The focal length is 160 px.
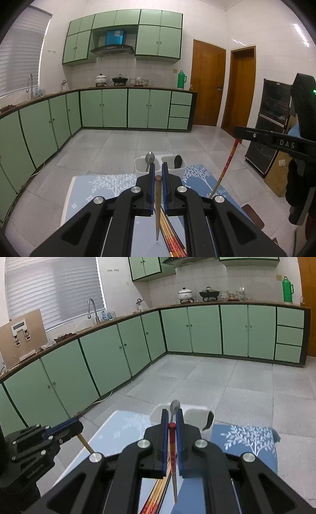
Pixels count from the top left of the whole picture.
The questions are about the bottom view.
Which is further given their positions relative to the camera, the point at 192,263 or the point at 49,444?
the point at 192,263

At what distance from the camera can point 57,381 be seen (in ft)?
3.990

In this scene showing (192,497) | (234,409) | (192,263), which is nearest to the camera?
(192,497)

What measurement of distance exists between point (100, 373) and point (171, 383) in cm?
79.1

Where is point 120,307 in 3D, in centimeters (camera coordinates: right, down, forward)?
(-62.9, -123.9, 220.3)

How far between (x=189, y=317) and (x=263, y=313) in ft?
3.285

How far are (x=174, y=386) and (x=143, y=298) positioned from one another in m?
1.899

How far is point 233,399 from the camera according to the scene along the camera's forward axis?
1.249 meters

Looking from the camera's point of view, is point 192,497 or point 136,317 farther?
point 136,317

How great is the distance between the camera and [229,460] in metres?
0.070

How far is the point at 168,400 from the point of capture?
1.453 m

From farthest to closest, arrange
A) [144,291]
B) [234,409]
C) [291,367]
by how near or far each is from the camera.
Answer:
[144,291] → [291,367] → [234,409]

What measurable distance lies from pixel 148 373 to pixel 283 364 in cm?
182.3

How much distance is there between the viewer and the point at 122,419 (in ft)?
1.839

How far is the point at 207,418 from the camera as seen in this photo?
34.4 cm

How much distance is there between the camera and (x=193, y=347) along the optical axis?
217.6 centimetres

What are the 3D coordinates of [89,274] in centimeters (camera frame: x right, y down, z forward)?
(-103.1, -154.4, 161.1)

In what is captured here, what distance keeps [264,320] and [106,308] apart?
7.096 feet

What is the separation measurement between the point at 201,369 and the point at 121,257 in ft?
7.506

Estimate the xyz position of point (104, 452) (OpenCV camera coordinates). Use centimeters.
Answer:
(-17.5, 21.4, 43.9)

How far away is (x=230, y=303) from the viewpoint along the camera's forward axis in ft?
4.952

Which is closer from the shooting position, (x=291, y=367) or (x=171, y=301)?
(x=291, y=367)

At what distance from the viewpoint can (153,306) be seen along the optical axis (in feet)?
9.020
